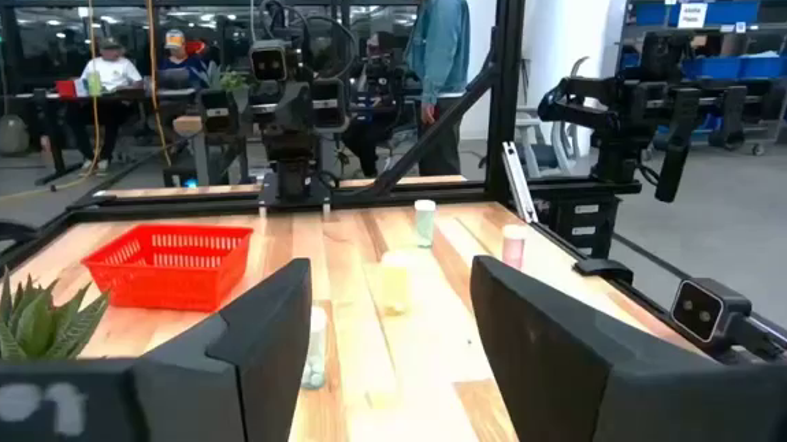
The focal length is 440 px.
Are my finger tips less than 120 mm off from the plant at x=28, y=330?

no

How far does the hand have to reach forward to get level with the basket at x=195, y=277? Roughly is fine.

The fingertips would come level with the basket at x=195, y=277 after a forward move of 0.29 m.

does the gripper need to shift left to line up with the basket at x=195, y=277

yes

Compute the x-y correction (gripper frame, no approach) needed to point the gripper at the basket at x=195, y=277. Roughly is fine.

Aligning the claw with the basket at x=195, y=277 in gripper coordinates takes 0.17 m to the left and 0.17 m down.

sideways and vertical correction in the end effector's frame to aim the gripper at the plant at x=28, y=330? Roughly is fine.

The alignment correction needed for the plant at x=28, y=330 in the gripper's frame is 0.21 m to the left and 0.11 m down.

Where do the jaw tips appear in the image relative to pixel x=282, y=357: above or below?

The jaw tips appear above pixel x=282, y=357 in the image.

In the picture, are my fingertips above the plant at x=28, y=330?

Yes.

